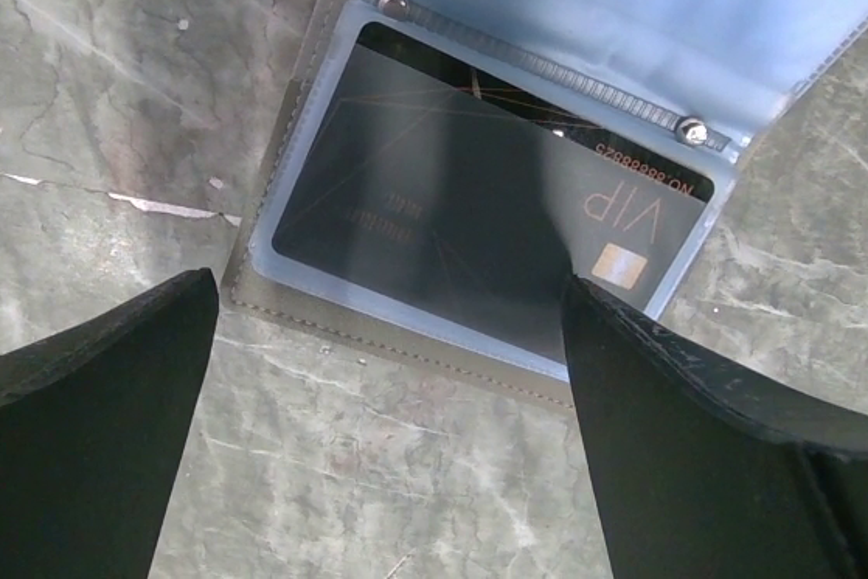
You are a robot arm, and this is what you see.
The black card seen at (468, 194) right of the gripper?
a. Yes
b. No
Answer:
a
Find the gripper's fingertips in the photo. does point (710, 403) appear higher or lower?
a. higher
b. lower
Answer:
b
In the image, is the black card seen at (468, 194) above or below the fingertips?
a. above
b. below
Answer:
a
